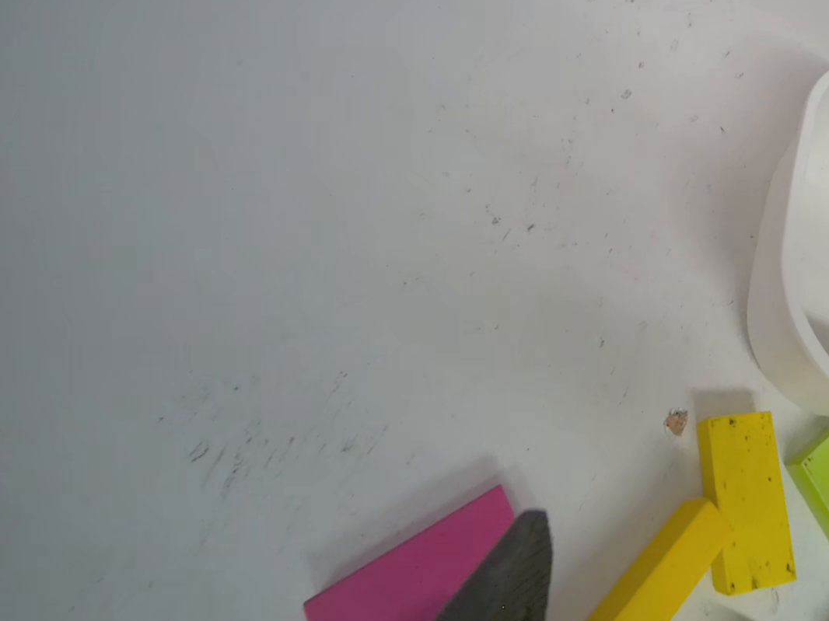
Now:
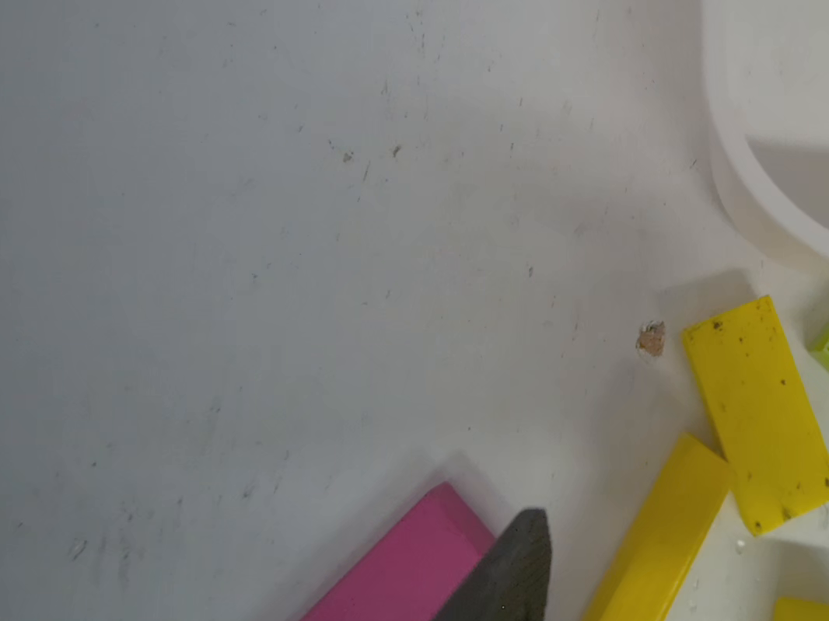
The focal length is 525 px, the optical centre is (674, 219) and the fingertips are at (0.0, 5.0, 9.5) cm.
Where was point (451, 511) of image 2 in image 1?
[498, 510]
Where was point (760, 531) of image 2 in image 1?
[731, 593]
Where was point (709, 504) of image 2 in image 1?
[710, 550]
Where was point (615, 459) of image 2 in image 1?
[631, 505]
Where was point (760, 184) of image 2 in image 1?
[802, 325]
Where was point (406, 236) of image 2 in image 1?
[520, 289]
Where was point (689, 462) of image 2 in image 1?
[702, 513]
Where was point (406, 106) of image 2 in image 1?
[545, 199]
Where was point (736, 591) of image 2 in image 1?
out of view
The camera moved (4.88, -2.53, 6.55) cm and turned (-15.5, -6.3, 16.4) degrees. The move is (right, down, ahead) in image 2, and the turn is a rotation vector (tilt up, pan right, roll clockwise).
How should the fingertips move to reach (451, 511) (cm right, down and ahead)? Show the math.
In image 1: (498, 510)
Lens distortion: small
Corrected for the turn = (498, 510) rotated by (15.5, 6.3, -16.4) degrees = (633, 367)
Disparity in x = 633 - 451 = 182 px
Pixels from centre = 633 - 674 = -41 px
Depth = (focal length * move right - pixels from centre * move ahead) / disparity = (525 * 4.88 - (-41) * 6.55) / 182 = (2562 - (-268.55)) / 182 = 2830.55 / 182 = 15.6 cm
Right of the camera ~ -6.7 cm
Down from the camera ~ 8.2 cm
Offset = (right, down, depth) - fingertips = (-6.7, 8.2, 15.6) - (0.0, 5.0, 9.5) = (-6.7, 3.2, 6.1) cm
Would the fingertips close on that exact spot? no
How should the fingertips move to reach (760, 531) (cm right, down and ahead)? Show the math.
In image 1: (731, 593)
Lens distortion: small
Corrected for the turn = (731, 593) rotated by (15.5, 6.3, -16.4) degrees = (853, 384)
Disparity in y = 384 - 531 = -147 px
Pixels from centre = 384 - 219 = 165 px
Depth = (focal length * move down - pixels from centre * move ahead) / disparity = (525 * (-2.53) - 165 * 6.55) / (-147) = (-1328.25 - 1080.75) / (-147) = -2409 / (-147) = 16.4 cm
Right of the camera ~ 2.6 cm
Down from the camera ~ 9.1 cm
Offset = (right, down, depth) - fingertips = (2.6, 9.1, 16.4) - (0.0, 5.0, 9.5) = (2.6, 4.1, 6.9) cm
Would the fingertips close on that exact spot? no
